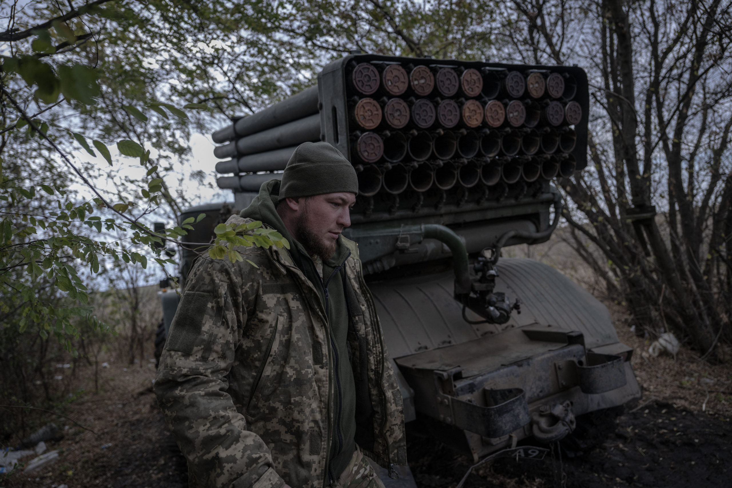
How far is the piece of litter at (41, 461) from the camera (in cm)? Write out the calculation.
Edge pixels: (23, 470), (58, 454)
Physical size ≈ 36.1 cm
Size in pixels = √((58 − 23)² + (470 − 454)²) = 38 px
Focal length ≈ 530 px
Distance = focal length × physical size ÷ size in pixels = 530 × 36.1 ÷ 38 = 503.5 cm
